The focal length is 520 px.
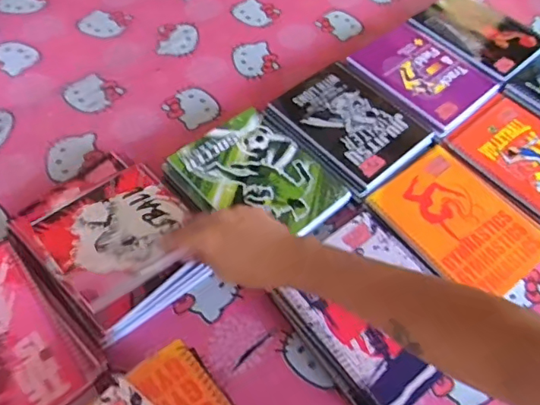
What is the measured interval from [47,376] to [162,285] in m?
0.139

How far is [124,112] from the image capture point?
0.790 m

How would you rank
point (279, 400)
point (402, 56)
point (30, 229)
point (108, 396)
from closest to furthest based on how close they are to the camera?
point (108, 396)
point (279, 400)
point (30, 229)
point (402, 56)

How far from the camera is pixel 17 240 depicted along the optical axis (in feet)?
2.113

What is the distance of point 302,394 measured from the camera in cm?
57.6

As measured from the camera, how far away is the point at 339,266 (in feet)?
1.567

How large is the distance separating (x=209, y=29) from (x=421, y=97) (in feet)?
1.273

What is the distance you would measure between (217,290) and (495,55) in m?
0.601

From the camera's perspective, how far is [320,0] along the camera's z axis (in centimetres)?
97.3

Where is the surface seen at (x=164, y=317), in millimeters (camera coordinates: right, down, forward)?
(-120, 130, 624)

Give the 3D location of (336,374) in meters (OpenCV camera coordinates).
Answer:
(0.074, 0.185, 0.580)

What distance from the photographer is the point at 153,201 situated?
647 mm

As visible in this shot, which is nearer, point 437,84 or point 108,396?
point 108,396

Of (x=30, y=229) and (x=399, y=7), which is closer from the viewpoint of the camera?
(x=30, y=229)

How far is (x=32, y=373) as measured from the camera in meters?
0.551

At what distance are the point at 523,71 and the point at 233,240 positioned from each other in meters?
0.598

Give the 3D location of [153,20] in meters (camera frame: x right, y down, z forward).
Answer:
(-0.207, -0.324, 0.913)

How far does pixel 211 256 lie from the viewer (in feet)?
1.700

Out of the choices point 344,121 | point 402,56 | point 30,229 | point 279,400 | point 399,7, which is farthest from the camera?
point 399,7

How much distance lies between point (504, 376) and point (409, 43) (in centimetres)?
59.9

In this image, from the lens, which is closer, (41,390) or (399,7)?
(41,390)

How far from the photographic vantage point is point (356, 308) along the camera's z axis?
470 millimetres

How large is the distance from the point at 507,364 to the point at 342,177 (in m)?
0.346
